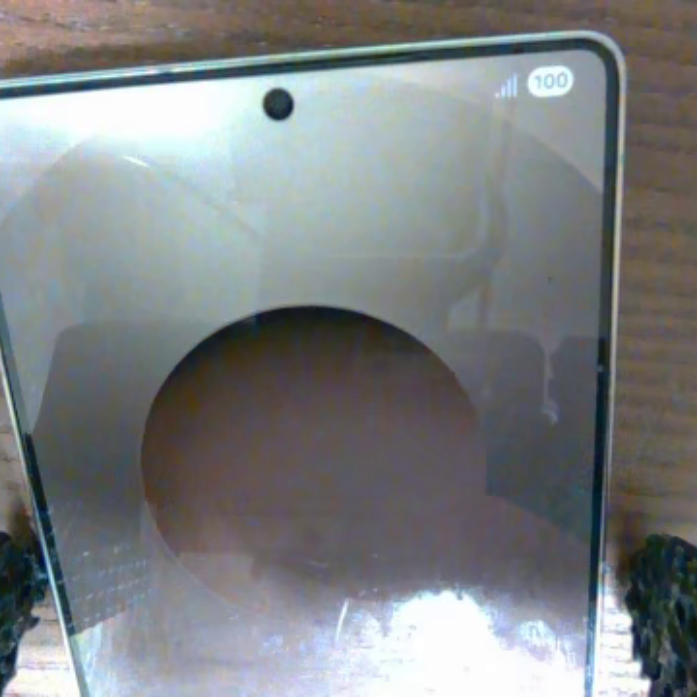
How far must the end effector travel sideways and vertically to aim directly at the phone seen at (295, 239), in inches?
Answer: Approximately 0.2 inches to the left and 1.9 inches up.
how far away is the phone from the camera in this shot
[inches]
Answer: Around 3.2 inches.
